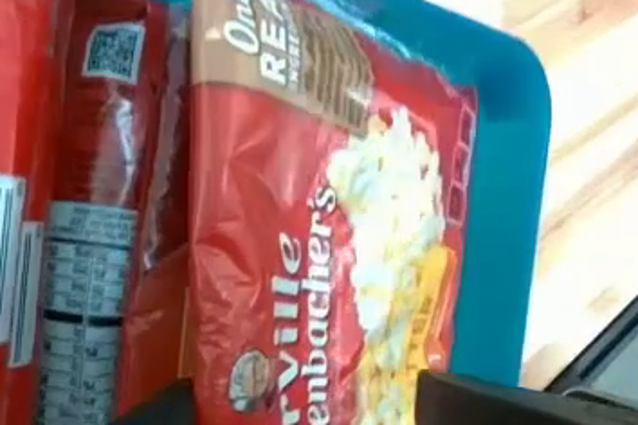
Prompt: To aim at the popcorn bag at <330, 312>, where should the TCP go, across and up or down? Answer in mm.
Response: To line the gripper up with the popcorn bag at <330, 312>, it should move 4 millimetres to the right and 15 millimetres up.

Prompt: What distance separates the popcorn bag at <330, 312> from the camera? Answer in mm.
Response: The depth of the popcorn bag at <330, 312> is 111 millimetres.

